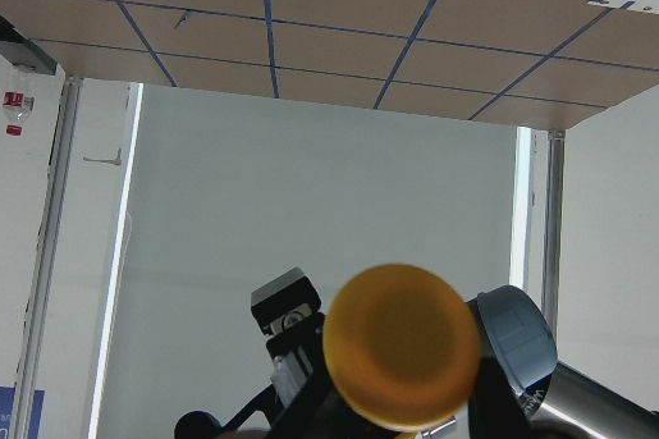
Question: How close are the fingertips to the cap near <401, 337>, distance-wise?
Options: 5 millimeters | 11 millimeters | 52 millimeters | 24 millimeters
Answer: 24 millimeters

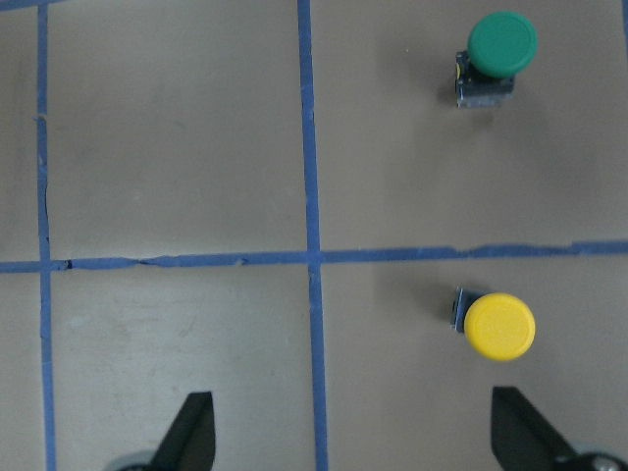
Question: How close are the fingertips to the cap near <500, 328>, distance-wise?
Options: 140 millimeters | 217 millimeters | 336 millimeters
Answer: 140 millimeters

